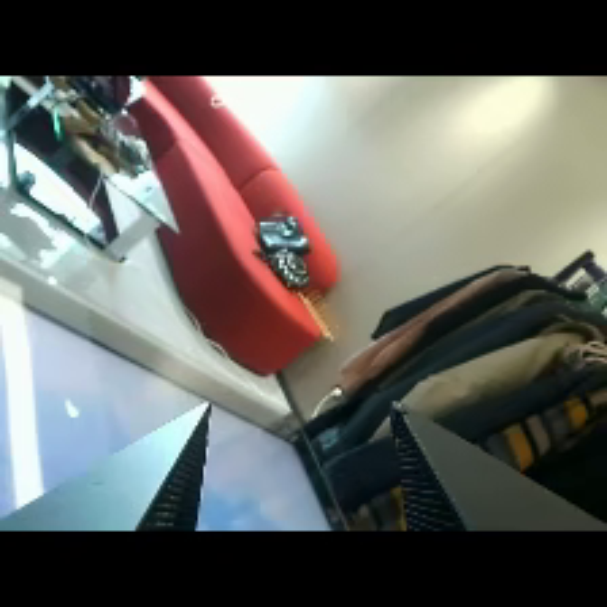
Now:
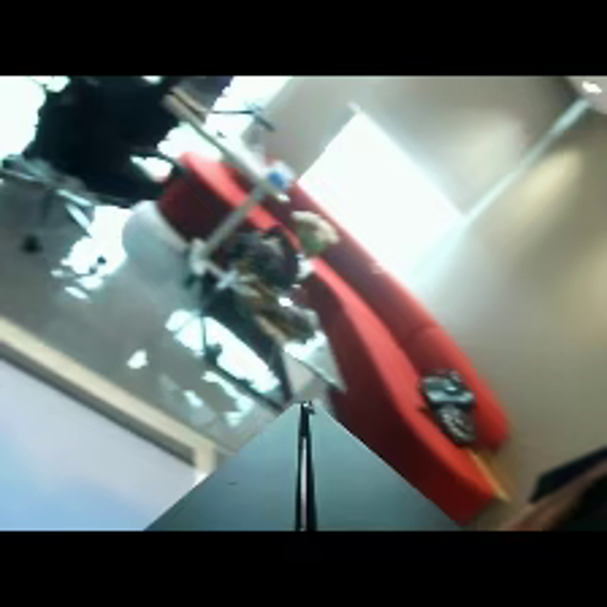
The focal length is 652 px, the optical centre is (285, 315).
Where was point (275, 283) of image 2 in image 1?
[99, 104]
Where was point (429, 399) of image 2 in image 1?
[264, 243]
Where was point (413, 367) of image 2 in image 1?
[249, 210]
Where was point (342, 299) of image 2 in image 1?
[176, 132]
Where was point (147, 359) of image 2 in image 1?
out of view
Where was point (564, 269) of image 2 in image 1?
[403, 116]
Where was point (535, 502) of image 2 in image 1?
[376, 338]
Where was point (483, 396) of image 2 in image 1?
[318, 242]
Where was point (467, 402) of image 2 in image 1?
[301, 247]
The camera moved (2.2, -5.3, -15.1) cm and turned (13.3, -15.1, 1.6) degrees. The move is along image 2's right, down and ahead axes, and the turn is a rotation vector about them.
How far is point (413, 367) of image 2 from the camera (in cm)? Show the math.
Match in image 1: (249, 210)
Lens distortion: small
With the camera's turn undone = (249, 210) rotated by (-13.3, 15.1, -1.6) degrees = (422, 361)
Parallax in x = 422 - 413 = 9 px, too small to triangulate
Estimated depth ≈ 404.7 cm
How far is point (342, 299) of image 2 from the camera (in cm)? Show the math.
Match in image 1: (176, 132)
Lens distortion: small
With the camera's turn undone = (176, 132) rotated by (-13.3, 15.1, -1.6) degrees = (348, 290)
Parallax in y = 290 - 299 = -9 px, too small to triangulate
Estimated depth ≈ 406.2 cm
